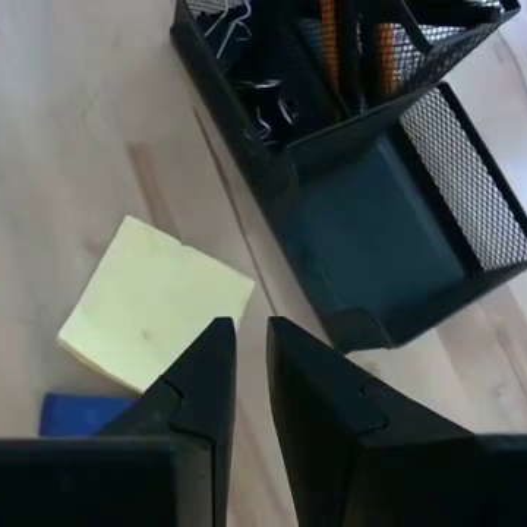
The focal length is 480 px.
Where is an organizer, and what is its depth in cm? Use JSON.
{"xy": [407, 234], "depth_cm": 27.6}
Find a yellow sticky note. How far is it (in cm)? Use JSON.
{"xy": [160, 292], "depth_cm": 24.1}
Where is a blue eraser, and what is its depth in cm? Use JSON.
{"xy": [75, 415], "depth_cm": 21.5}
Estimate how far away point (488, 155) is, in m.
0.239
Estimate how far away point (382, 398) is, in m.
0.067
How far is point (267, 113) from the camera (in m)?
0.265
